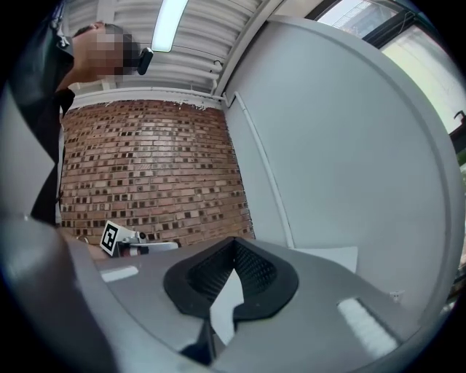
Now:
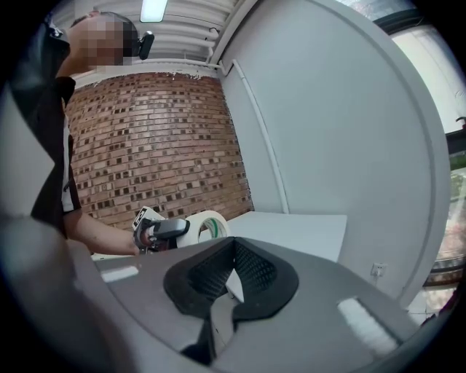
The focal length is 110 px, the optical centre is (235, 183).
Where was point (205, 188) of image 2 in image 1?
[204, 218]
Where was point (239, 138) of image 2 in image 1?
[240, 167]
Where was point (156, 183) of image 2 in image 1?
[153, 209]
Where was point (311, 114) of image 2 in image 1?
[312, 142]
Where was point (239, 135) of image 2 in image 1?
[240, 165]
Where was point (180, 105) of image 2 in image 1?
[185, 135]
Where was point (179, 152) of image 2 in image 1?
[180, 180]
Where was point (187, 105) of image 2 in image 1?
[191, 135]
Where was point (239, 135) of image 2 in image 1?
[241, 165]
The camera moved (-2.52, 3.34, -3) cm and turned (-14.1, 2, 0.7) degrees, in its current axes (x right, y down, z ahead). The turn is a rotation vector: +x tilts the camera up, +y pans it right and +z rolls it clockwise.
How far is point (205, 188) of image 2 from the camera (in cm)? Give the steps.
Same point in image 1: (204, 218)
Lens distortion: small
Without the rotation = (204, 218) rotated by (14.1, -2, -0.7) degrees = (202, 190)
Parallax in x = 202 − 205 = -3 px, too small to triangulate
Depth ≈ 90.9 cm
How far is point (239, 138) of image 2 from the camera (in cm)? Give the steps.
Same point in image 1: (240, 167)
Lens distortion: small
Without the rotation = (240, 167) rotated by (14.1, -2, -0.7) degrees = (236, 138)
Parallax in x = 236 − 239 = -3 px, too small to triangulate
Depth ≈ 108.9 cm
